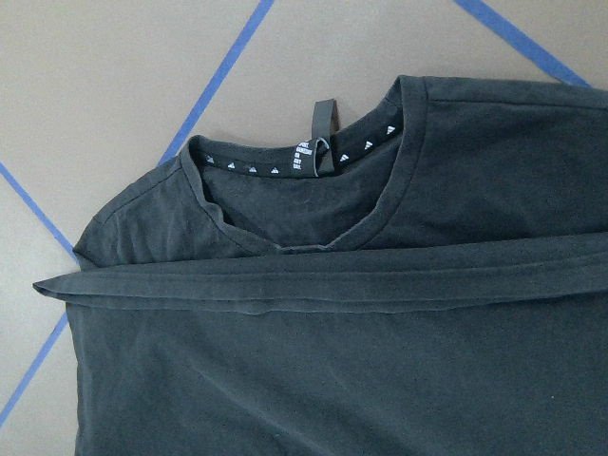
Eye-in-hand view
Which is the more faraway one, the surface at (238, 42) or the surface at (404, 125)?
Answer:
the surface at (238, 42)
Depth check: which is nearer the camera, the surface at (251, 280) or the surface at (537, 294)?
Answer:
the surface at (537, 294)
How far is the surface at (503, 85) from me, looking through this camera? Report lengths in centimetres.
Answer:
about 27.9 cm
